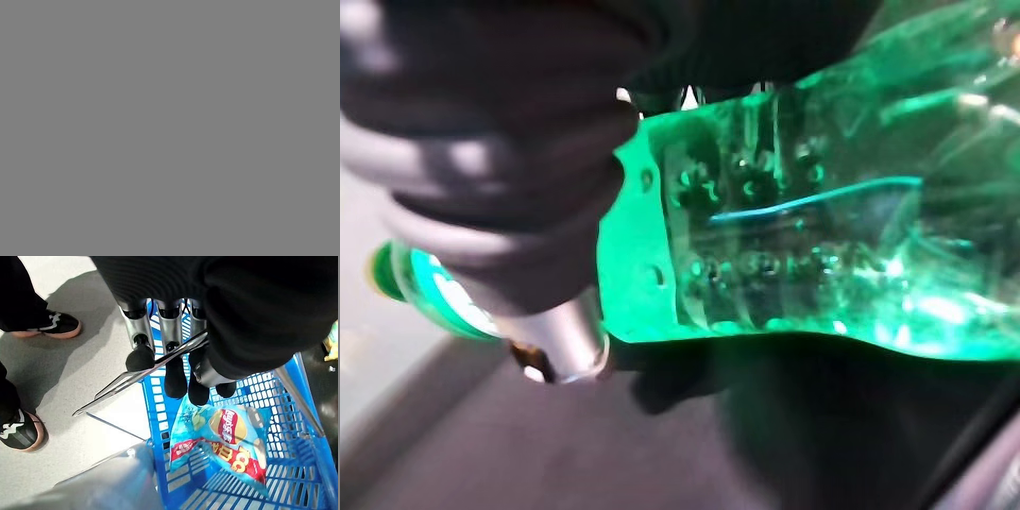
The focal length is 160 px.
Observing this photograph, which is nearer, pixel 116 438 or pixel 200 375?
pixel 200 375

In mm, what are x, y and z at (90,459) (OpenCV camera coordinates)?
(-268, 219, 541)

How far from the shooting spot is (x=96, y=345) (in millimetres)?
615

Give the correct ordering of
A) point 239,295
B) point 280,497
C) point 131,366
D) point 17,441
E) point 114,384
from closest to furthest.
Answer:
point 239,295 → point 131,366 → point 114,384 → point 280,497 → point 17,441

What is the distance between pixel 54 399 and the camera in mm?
566

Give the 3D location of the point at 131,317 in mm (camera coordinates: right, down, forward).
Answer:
(-26, -46, 103)

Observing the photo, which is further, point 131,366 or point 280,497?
point 280,497

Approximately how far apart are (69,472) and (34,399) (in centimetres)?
27.2

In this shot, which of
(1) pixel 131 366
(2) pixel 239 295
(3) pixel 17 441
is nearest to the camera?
(2) pixel 239 295

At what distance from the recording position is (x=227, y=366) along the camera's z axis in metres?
0.072

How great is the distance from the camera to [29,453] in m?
0.527

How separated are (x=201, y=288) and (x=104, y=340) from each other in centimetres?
63.8

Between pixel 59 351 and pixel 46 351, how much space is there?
1.72 inches

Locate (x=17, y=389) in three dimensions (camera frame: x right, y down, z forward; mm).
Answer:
(-529, -10, 561)

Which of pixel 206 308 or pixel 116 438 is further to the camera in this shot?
pixel 116 438

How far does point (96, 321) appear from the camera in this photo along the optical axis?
0.632 metres

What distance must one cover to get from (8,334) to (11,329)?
10.6cm

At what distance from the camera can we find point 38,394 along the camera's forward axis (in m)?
0.564

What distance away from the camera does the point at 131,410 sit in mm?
568

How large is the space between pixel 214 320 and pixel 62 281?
85.0 centimetres

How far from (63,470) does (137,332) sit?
605 mm

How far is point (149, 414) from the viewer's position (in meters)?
0.260

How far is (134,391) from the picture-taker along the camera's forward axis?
1.890 feet
